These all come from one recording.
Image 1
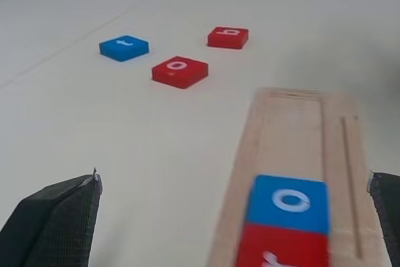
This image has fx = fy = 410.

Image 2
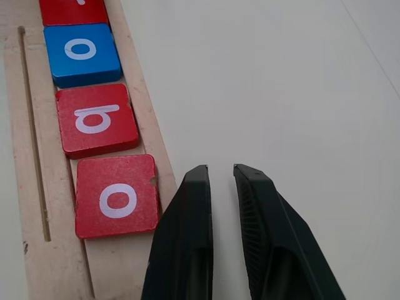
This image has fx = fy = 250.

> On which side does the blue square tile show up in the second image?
Left.
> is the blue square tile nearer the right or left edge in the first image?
Right.
